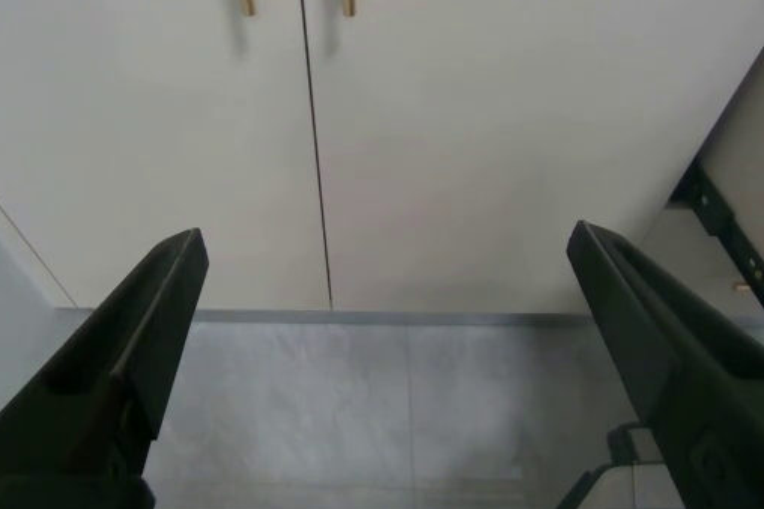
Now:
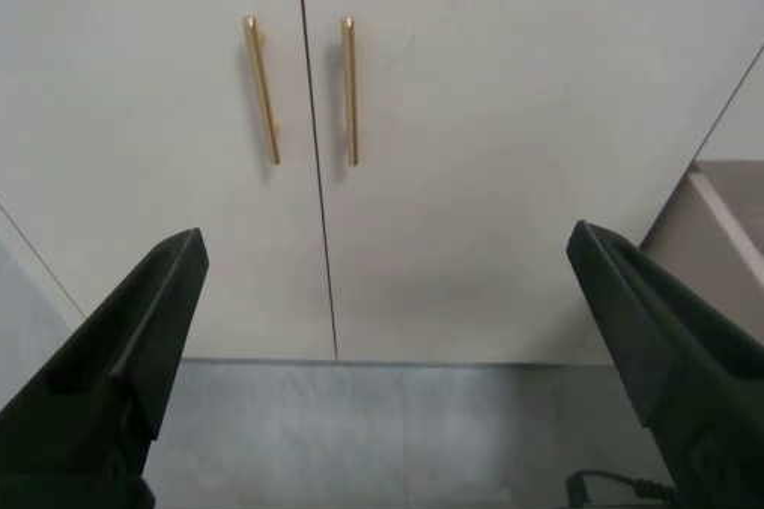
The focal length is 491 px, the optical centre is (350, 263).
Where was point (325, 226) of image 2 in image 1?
[316, 121]
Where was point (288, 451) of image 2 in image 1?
[275, 415]
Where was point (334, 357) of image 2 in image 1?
[329, 307]
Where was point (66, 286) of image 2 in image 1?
[12, 210]
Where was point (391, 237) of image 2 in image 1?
[396, 137]
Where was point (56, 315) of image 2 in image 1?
[3, 248]
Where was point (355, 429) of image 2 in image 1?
[353, 392]
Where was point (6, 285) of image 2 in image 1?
out of view
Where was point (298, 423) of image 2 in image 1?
[287, 385]
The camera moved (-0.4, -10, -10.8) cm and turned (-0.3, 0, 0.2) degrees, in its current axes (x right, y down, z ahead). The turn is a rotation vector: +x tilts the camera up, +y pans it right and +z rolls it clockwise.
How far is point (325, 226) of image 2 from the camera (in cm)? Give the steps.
In image 1: (316, 121)
Lens distortion: small
Without the rotation = (316, 121) rotated by (0.3, 0, -0.2) degrees = (315, 118)
Parallax in y = 118 − 226 = -108 px
Pixels from centre = 118 − 263 = -145 px
Depth = (focal length × move down − pixels from centre × move ahead) / parallax = (491 × (-10) − (-145) × (-10.8)) / (-108) = (-4910 − 1566) / (-108) = -6476 / (-108) = 60.0 cm
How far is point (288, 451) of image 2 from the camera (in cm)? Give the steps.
In image 1: (275, 415)
Lens distortion: small
Without the rotation = (275, 415) rotated by (0.3, 0, -0.2) degrees = (276, 412)
Parallax in y = 412 − 451 = -39 px
Pixels from centre = 412 − 263 = 149 px
Depth = (focal length × move down − pixels from centre × move ahead) / parallax = (491 × (-10) − 149 × (-10.8)) / (-39) = (-4910 − (-1609.2)) / (-39) = -3300.8 / (-39) = 84.6 cm
